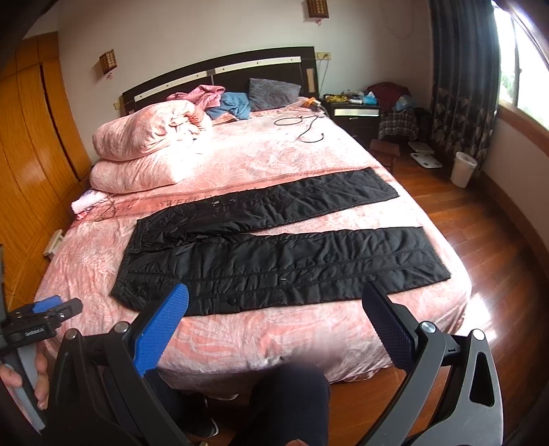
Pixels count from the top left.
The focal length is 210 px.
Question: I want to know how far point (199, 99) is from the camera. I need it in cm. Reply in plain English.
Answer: In this image, the depth of point (199, 99) is roughly 143 centimeters.

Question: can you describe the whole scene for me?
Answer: a black garment with long dark sections is spread out flat on a bed with a pink patterned cover, with folded pink bedding and a grey pillow further back. the room has a wooden floor, a dark curtain by a window on the right and wood panels on the left. black gripper arms, some with blue pads, reach in from the bottom of the view.

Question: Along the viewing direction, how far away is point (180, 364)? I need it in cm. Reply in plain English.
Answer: The z-distance from the camera to point (180, 364) is 35 centimeters.

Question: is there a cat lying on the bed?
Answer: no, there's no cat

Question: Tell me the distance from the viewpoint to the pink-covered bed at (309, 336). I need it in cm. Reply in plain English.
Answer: The estimated depth of the pink-covered bed at (309, 336) from the camera is 36 centimeters.

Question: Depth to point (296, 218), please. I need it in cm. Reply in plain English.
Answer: Point (296, 218) sits 60 centimeters from the camera.

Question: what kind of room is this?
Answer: a bedroom

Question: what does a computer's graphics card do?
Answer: it handles the calculations needed to draw images and video on the screen.

